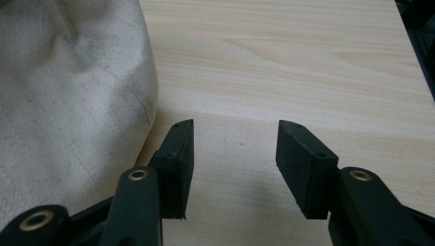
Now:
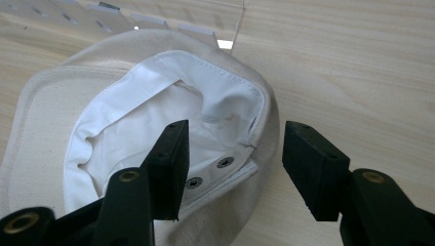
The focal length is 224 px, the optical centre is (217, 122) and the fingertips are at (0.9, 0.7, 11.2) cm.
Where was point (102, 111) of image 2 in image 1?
out of view
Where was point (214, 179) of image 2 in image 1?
out of view
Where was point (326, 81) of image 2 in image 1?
[230, 44]
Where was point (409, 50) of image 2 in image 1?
[304, 16]
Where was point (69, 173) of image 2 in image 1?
out of view
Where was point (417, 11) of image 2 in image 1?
out of view
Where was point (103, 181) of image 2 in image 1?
out of view
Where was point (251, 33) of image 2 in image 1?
[146, 13]
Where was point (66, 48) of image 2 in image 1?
out of view
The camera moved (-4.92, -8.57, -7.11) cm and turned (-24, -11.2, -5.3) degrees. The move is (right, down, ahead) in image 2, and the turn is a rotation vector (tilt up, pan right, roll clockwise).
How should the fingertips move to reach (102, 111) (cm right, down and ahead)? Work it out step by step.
Same point in image 1: out of view, so can't triangulate
Estimated depth ~ 22.1 cm
Right of the camera = (x - centre x) * depth / focal length = (102 - 217) * 22.1 / 224 = -11.3 cm
Down from the camera = (y - centre y) * depth / focal length = (111 - 122) * 22.1 / 224 = -1.1 cm
Offset = (right, down, depth) - fingertips = (-11.3, -1.1, 22.1) - (0.9, 0.7, 11.2) = (-12.2, -1.8, 10.9) cm
If I closed now, would that point be between the fingertips? no
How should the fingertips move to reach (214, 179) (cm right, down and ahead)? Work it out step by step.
Same point in image 1: out of view, so can't triangulate
Estimated depth ~ 9.1 cm
Right of the camera = (x - centre x) * depth / focal length = (214 - 217) * 9.1 / 224 = -0.1 cm
Down from the camera = (y - centre y) * depth / focal length = (179 - 122) * 9.1 / 224 = 2.3 cm
Offset = (right, down, depth) - fingertips = (-0.1, 2.3, 9.1) - (0.9, 0.7, 11.2) = (-1.0, 1.6, -2.1) cm
If I closed now, would that point be between the fingertips? maybe
